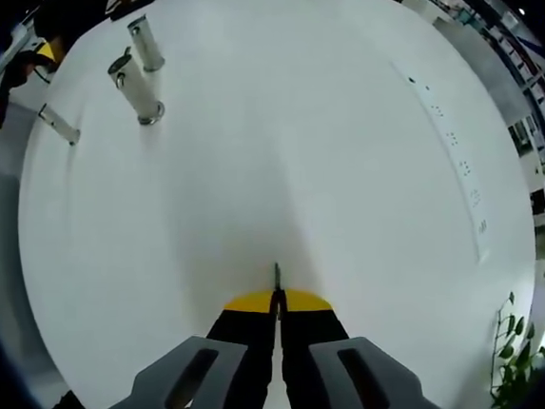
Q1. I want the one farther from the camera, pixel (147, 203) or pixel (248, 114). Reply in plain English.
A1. That would be pixel (248, 114).

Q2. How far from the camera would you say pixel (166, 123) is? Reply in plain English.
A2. Around 5.5 in.

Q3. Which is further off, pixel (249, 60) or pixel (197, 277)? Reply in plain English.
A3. Pixel (249, 60).

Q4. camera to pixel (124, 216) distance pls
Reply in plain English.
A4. Close to 4.8 in.

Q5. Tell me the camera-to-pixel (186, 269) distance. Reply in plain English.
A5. It's 4.7 in away.

